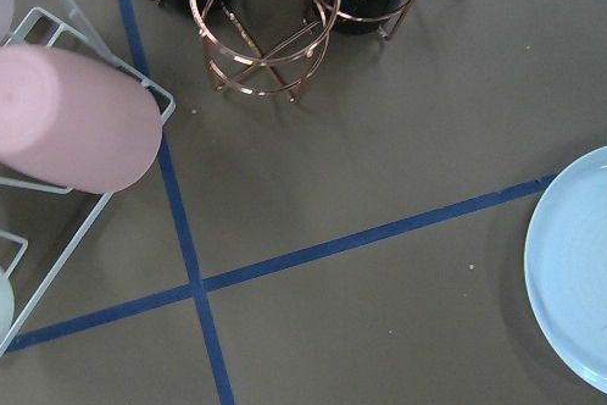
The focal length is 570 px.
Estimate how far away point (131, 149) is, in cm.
32.7
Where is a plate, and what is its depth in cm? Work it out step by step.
Pixel: (586, 254)
Opposite edges: (587, 154), (587, 382)
Size in pixels = 382 - 154 = 228 px
Actual size ~ 16.1 cm
Depth = focal length * actual size / size in pixels = 570 * 16.1 / 228 = 40.2 cm
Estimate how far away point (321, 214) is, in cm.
41.8
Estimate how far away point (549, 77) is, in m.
0.437
